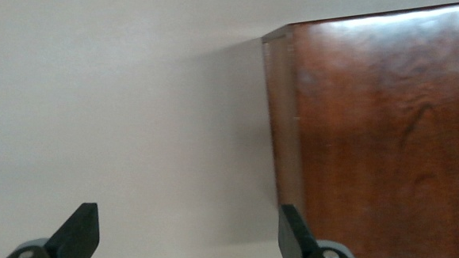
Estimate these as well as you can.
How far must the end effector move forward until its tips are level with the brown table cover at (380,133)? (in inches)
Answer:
8.3 inches in the pointing direction.
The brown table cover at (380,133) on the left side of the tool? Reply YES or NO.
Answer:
NO
